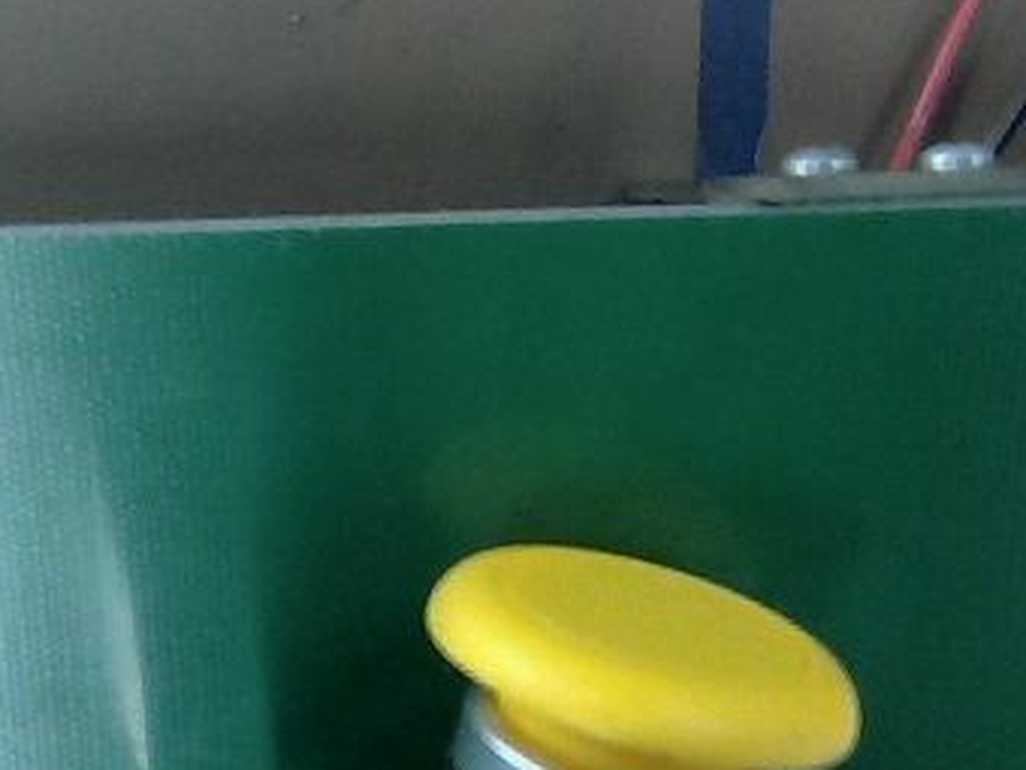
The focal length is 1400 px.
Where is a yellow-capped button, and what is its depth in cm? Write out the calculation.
Pixel: (659, 689)
Edge pixels: (428, 612), (849, 752)
Apparent size = √((849 - 428)² + (752 - 612)²) = 444 px
True size ≈ 4.3 cm
Distance from the camera = focal length × true size / apparent size = 1400 × 4.3 / 444 = 13.6 cm
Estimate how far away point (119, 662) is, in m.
0.154
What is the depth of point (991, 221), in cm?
14.1
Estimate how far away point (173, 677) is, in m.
0.154
